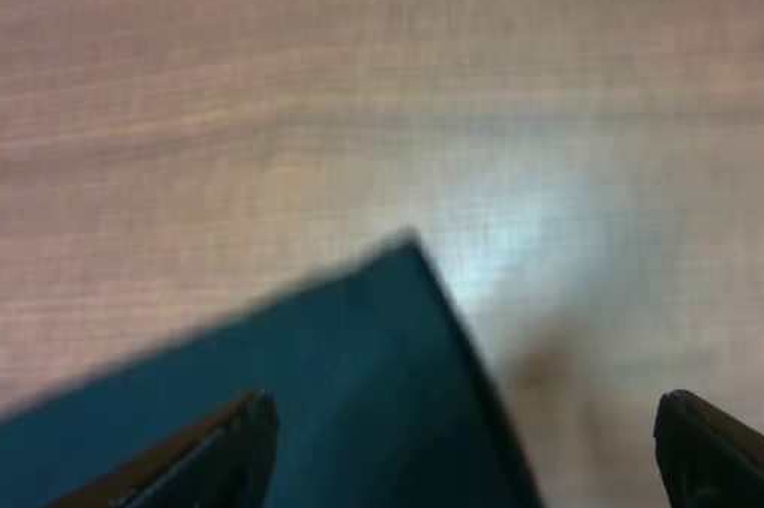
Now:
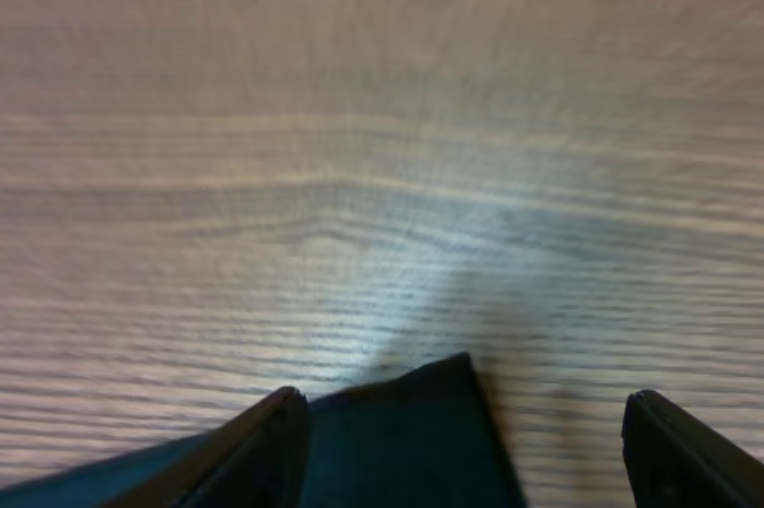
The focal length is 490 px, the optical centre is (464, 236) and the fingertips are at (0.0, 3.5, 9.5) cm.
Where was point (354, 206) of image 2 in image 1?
[312, 124]
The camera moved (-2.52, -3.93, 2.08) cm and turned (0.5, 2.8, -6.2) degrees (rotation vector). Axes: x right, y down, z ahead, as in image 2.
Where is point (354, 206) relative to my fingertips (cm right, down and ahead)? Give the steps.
Same point in image 1: (312, 124)
Lens distortion: small
Corrected for the turn = (312, 124) rotated by (-0.5, -2.8, 6.2) degrees = (299, 109)
Parallax in y = 109 - 206 = -97 px
Pixels from centre = 109 - 236 = -127 px
Depth = (focal length * move down - pixels from centre * move ahead) / parallax = (490 * (-3.93) - (-127) * 2.08) / (-97) = (-1925.7 - (-264.16)) / (-97) = -1661.54 / (-97) = 17.1 cm
Right of the camera = (x - centre x) * depth / focal length = (354 - 464) * 17.1 / 490 = -3.8 cm
Down from the camera = (y - centre y) * depth / focal length = (206 - 236) * 17.1 / 490 = -1.0 cm
From the fingertips = (right, down, depth) - fingertips = (-3.8, -1.0, 17.1) - (0.0, 3.5, 9.5) = (-3.8, -4.5, 7.6) cm
Is that point where the fingertips would close? no
